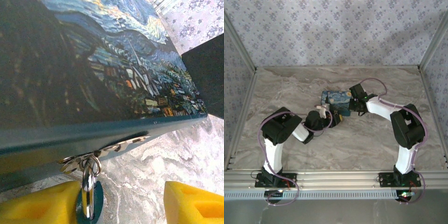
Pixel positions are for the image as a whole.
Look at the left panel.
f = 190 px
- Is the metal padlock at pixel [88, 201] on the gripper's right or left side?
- Hmm, left.
